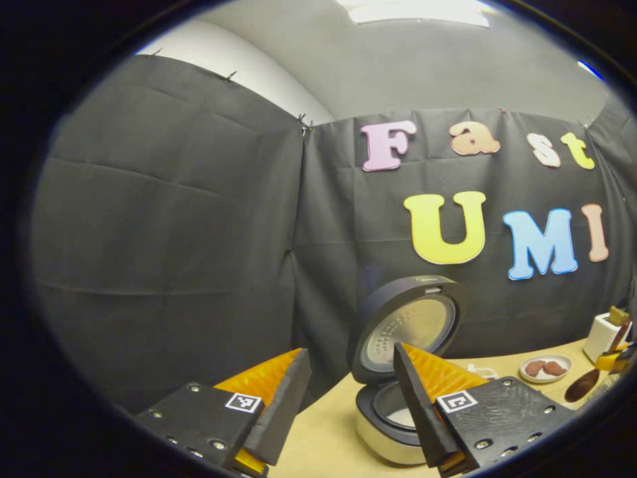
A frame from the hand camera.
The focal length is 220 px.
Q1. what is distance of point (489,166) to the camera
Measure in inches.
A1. Maybe 27.3 inches.

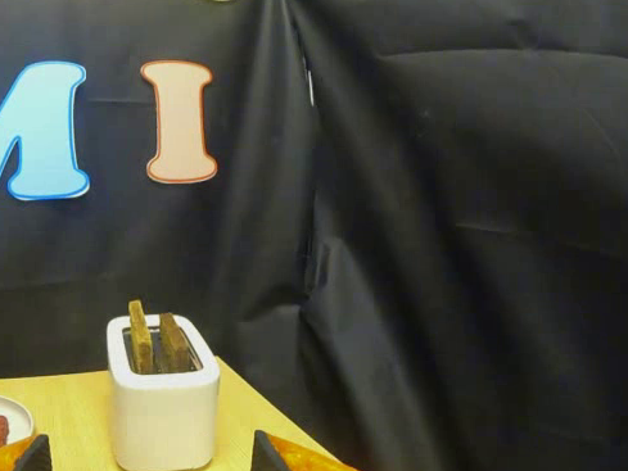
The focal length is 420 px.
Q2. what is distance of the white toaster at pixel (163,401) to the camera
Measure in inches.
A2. Maybe 15.0 inches.

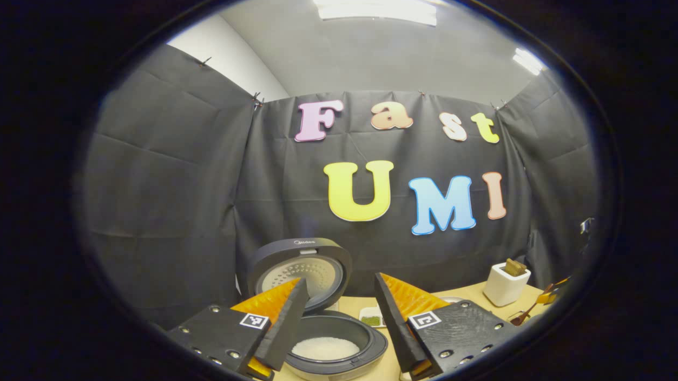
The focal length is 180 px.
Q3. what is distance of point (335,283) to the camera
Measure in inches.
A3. Maybe 14.3 inches.

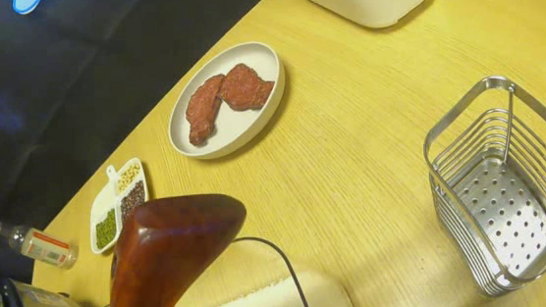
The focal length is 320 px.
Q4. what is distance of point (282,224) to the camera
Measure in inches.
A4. Maybe 12.4 inches.

